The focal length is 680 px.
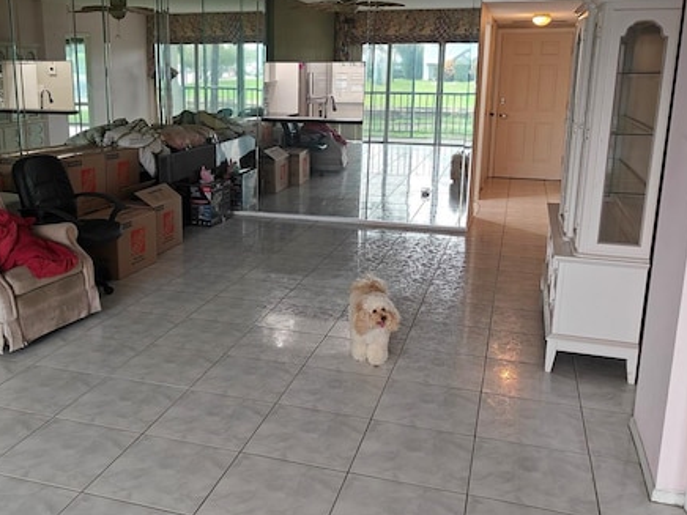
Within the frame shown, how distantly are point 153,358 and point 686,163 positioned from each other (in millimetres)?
2577

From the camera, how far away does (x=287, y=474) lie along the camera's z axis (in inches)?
101

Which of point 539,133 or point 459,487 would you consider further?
point 539,133

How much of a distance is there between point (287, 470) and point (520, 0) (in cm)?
477

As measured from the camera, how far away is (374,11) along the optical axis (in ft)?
20.2

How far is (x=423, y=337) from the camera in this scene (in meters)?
3.94

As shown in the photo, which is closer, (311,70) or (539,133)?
(311,70)

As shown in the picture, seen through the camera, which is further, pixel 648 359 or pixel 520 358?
pixel 520 358

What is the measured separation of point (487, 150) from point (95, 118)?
5063mm

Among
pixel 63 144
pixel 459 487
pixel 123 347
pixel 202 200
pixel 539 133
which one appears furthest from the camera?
pixel 539 133

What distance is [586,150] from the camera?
343 cm

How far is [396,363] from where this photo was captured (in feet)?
11.8

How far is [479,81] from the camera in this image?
6.20 m

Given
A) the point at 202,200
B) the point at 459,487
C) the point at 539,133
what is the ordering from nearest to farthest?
the point at 459,487 → the point at 202,200 → the point at 539,133

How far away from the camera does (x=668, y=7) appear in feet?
9.75

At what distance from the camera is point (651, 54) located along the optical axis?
10.5ft

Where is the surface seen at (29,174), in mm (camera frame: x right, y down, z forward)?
(-2024, -537, 4177)

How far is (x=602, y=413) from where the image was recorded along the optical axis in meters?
3.18

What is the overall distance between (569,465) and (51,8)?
15.9 feet

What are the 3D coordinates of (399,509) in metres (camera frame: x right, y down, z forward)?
(0.19, 0.87, 2.40)

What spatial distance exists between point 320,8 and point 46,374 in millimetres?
4404

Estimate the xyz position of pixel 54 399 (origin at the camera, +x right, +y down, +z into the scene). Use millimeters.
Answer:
(-1334, 655, 3041)

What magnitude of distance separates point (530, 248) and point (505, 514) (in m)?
3.87
